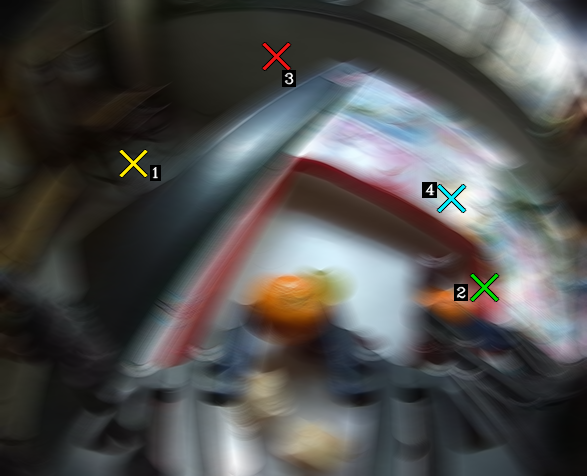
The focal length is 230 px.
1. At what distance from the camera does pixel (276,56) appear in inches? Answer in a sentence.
By my estimate, pixel (276,56) is 38.0 in from the camera.
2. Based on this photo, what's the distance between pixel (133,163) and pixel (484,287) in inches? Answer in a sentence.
Pixel (133,163) and pixel (484,287) sit about 65.0 in from each other.
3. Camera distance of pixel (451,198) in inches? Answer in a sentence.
The z-distance from the camera to pixel (451,198) is 9.2 in.
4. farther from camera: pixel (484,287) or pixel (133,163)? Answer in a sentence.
Of pixel (484,287) and pixel (133,163), the one farther from the camera is pixel (133,163).
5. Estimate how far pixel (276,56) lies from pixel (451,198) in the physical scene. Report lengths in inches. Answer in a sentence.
distance from pixel (451,198) to pixel (276,56) is roughly 47.8 in
